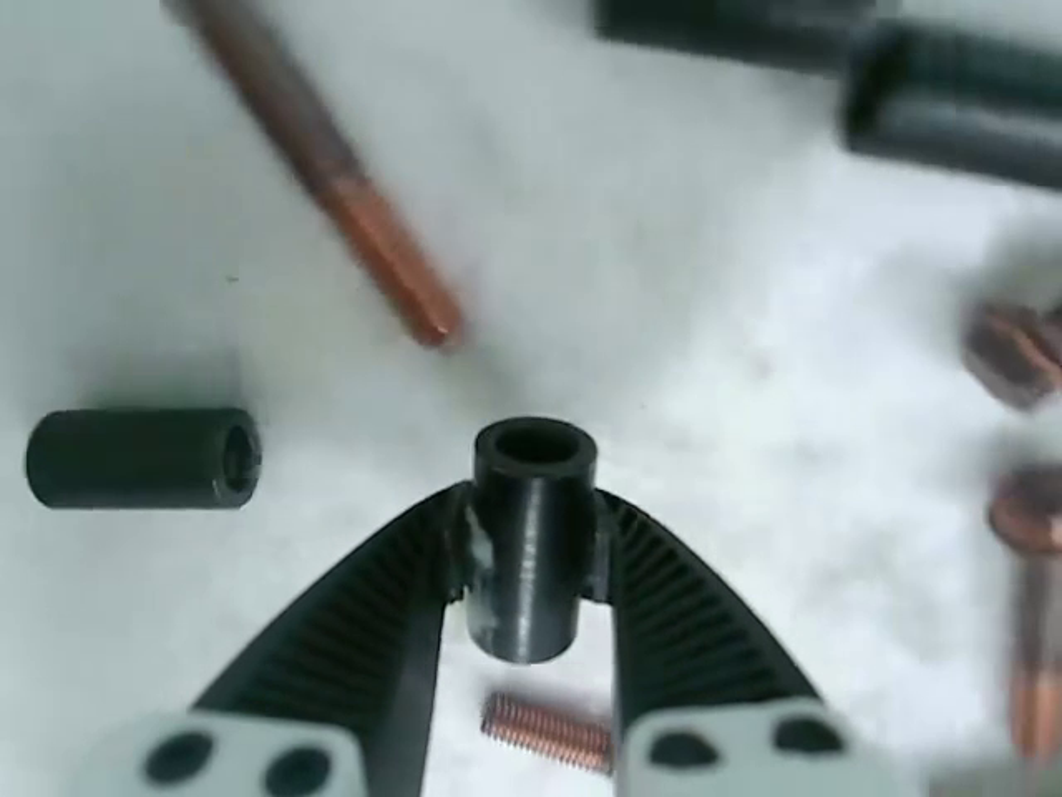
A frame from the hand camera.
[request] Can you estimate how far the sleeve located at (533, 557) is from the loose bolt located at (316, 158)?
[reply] 64 mm
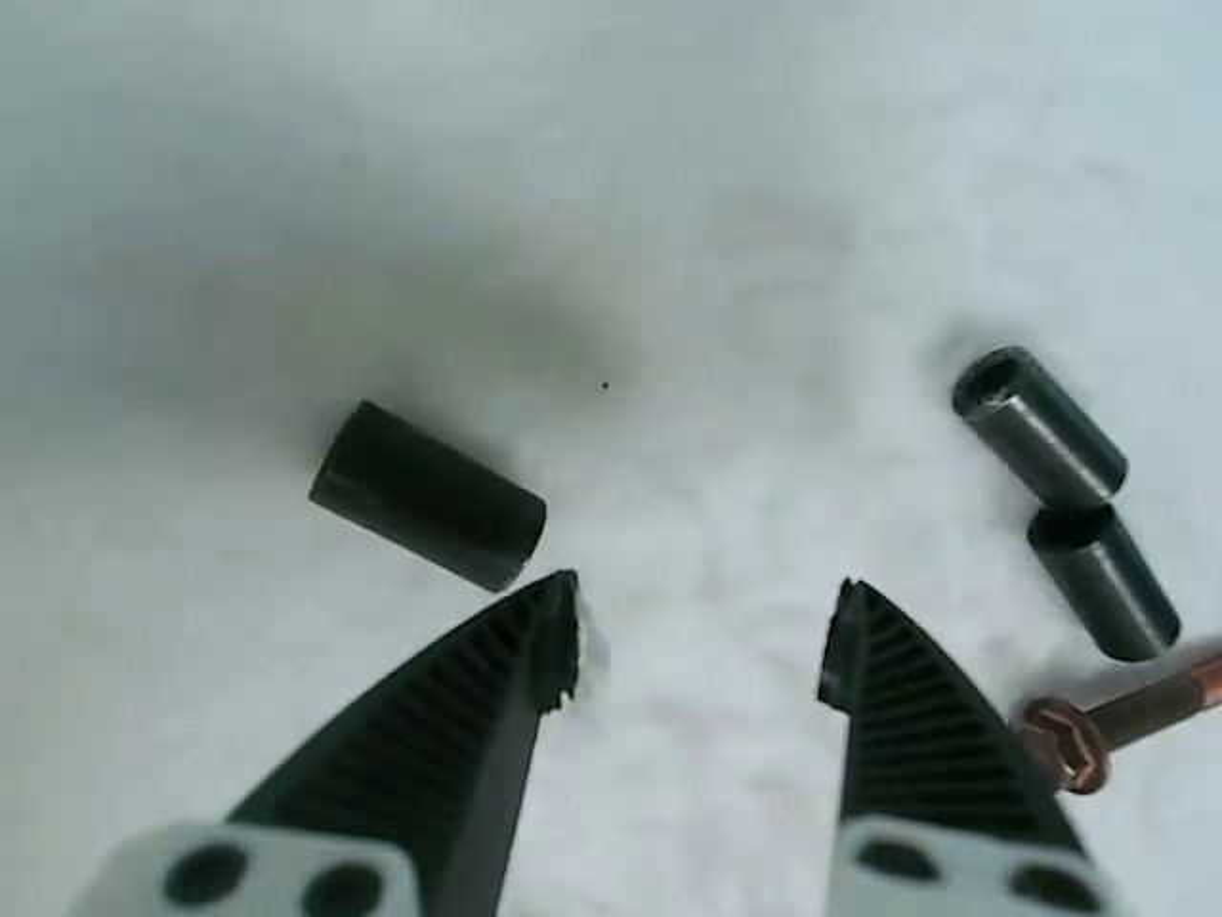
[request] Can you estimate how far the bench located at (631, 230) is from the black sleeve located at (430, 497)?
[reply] 57 mm
